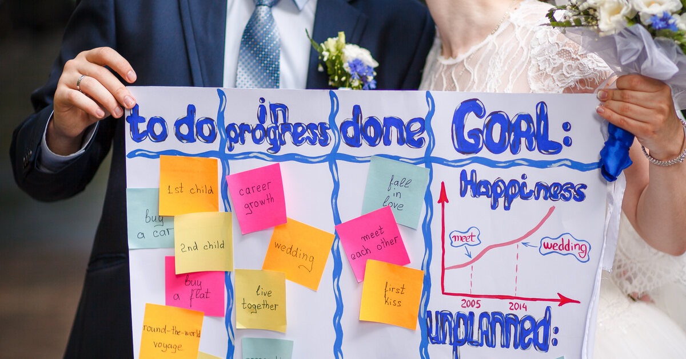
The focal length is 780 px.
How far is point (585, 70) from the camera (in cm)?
103.8
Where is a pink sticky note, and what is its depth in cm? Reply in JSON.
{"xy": [373, 241], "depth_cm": 101.4}
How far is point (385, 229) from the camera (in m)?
1.01
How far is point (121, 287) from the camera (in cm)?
117.4
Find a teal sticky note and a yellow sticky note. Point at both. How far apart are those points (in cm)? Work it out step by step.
Teal sticky note: at (395, 189), depth ≈ 100.6 cm
Yellow sticky note: at (299, 252), depth ≈ 102.4 cm
Gap across the image ≈ 15.1 cm
Depth gap = 102.4 - 100.6 = 1.8 cm
Straight-line distance = sqrt(gap across the image^2 + depth gap^2) = sqrt(15.1^2 + 1.8^2) = 15.2 cm
